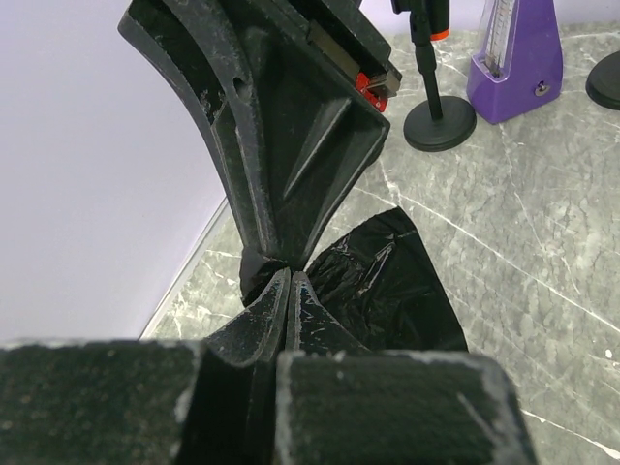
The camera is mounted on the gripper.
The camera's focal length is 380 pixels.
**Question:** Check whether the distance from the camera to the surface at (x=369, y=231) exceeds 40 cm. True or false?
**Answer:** false

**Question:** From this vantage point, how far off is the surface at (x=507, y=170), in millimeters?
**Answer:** Roughly 516 mm.

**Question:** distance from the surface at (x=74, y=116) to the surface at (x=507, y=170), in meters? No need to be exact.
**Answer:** Around 0.59 m, point to point.

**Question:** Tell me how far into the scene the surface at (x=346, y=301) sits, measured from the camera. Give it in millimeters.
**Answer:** Around 169 mm.

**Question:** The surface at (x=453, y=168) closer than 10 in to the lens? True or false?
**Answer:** false

